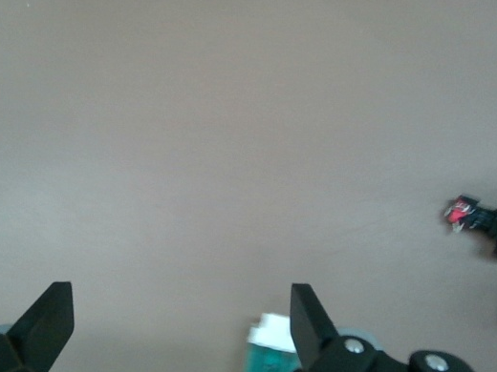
To center the load switch located at (273, 351) on the tool axis, the gripper moves 6.9 cm to the right and 11.2 cm down.
The gripper's remaining advance to be level with the load switch located at (273, 351) is 14.3 cm.
